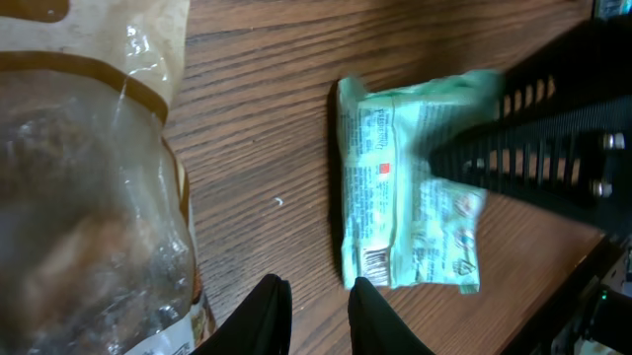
the spot at pixel 172,287 range from camera: 119 mm
the spot at pixel 92,216 range from camera: 103 mm
the spot at pixel 337,36 range from camera: 163 mm
the spot at pixel 265,64 range from camera: 146 mm
